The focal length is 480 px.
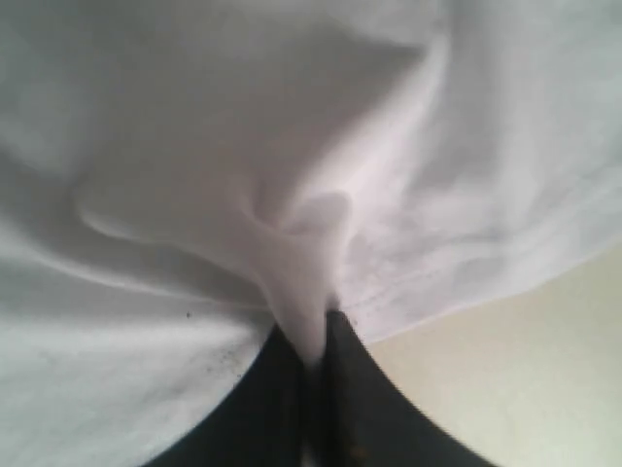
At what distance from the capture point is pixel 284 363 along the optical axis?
0.294 feet

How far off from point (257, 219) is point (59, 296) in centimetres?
5.9

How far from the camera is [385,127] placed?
125 mm

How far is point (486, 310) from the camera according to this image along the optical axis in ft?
0.499

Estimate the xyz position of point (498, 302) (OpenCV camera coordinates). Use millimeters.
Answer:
(59, 29, 151)

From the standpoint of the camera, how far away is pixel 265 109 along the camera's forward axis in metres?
0.126

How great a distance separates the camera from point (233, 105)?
0.412 ft

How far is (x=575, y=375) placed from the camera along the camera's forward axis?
0.157 metres

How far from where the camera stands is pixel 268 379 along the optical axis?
8.4 centimetres

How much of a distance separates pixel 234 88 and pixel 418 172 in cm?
5.6

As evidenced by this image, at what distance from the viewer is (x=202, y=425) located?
7.1cm

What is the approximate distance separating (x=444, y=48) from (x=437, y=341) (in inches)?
3.52

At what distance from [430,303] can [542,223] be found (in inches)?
1.61

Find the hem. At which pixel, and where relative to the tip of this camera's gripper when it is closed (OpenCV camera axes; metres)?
(466, 286), offset (0.049, -0.009, 0.027)

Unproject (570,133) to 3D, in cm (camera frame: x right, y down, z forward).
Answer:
(7.4, -2.2, 13.7)
